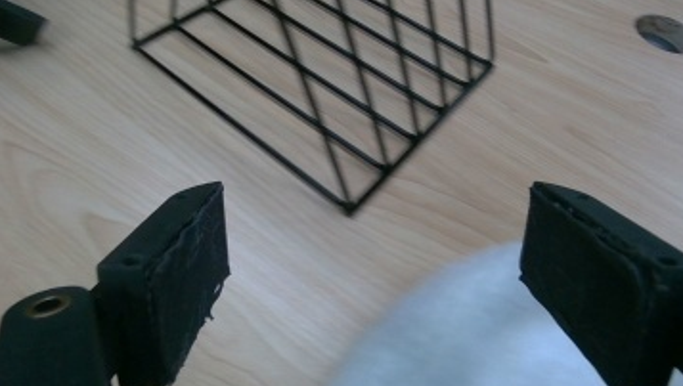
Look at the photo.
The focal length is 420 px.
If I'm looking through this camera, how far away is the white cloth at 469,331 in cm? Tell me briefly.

In this image, the depth of the white cloth at 469,331 is roughly 19.3cm.

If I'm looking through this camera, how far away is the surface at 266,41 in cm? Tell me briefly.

In this image, the depth of the surface at 266,41 is roughly 28.7cm.

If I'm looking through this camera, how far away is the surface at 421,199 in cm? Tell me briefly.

In this image, the depth of the surface at 421,199 is roughly 22.8cm.

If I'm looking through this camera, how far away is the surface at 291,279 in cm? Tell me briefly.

In this image, the depth of the surface at 291,279 is roughly 19.9cm.

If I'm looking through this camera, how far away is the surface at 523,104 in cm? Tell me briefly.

In this image, the depth of the surface at 523,104 is roughly 27.3cm.

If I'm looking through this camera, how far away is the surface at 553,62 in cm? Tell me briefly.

In this image, the depth of the surface at 553,62 is roughly 29.9cm.

